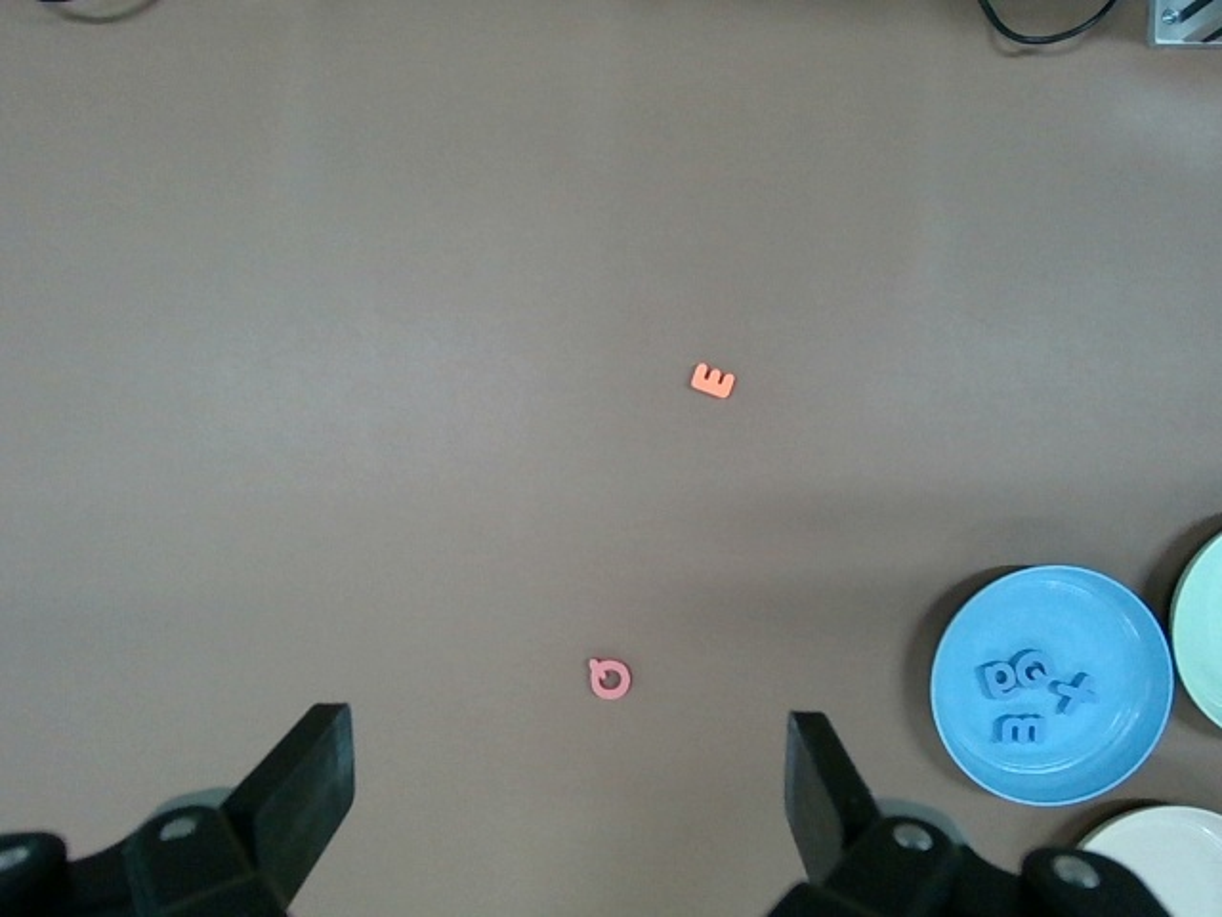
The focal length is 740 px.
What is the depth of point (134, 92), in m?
0.59
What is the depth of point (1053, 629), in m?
0.61
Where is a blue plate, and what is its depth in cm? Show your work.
Pixel: (1051, 682)
Edges: (965, 771), (1138, 598)
Apparent size = √((1138 − 965)² + (771 − 598)²) = 245 px
Real size ≈ 19.8 cm
Distance from the camera = focal length × real size ÷ apparent size = 740 × 19.8 ÷ 245 = 59.8 cm
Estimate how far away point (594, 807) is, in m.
0.62
